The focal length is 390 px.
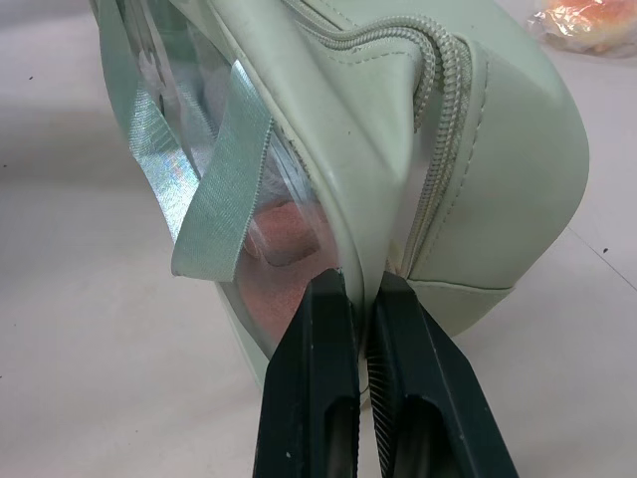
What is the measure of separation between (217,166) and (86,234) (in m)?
0.172

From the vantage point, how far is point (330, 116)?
0.249ft

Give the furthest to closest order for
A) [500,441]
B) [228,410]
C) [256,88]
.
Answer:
[228,410] > [256,88] > [500,441]

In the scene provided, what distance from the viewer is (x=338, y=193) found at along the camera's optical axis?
2.87 inches

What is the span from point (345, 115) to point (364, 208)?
1.9 centimetres

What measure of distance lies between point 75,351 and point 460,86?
0.210m

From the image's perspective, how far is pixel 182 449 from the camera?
174 millimetres

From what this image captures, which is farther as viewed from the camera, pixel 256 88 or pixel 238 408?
pixel 238 408

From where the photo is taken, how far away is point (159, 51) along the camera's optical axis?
7.45 inches

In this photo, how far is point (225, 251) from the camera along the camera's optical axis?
0.415ft

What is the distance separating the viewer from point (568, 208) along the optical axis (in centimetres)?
10.6

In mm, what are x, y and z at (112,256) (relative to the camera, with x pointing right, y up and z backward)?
(-116, -10, -227)

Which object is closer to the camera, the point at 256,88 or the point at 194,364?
the point at 256,88

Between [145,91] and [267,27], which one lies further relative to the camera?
[145,91]

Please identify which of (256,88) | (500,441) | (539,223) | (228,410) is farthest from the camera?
(228,410)

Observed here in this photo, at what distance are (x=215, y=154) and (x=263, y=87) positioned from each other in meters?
0.029

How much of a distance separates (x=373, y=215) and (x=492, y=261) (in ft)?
0.183

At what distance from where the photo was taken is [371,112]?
8.1 centimetres

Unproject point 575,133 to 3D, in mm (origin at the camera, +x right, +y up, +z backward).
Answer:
(65, 26, -98)

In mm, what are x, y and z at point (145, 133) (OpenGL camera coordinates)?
(-80, 51, -187)

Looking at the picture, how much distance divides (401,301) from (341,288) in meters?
0.012

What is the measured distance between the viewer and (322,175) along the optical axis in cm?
7.3

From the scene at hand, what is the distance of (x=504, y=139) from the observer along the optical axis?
0.289 ft
